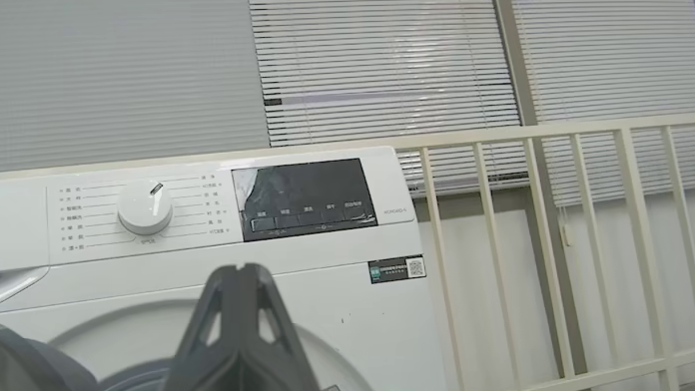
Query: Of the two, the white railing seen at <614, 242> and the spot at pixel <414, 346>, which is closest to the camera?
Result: The spot at pixel <414, 346>
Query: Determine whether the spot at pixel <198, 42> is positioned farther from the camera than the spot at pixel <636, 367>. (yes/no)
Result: No
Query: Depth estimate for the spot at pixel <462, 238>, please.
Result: 5.1 feet
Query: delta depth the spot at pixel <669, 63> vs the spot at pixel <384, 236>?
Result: 4.9 feet
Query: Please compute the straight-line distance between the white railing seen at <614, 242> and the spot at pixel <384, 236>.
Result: 4.6 feet
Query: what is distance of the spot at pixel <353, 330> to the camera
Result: 1.7 feet
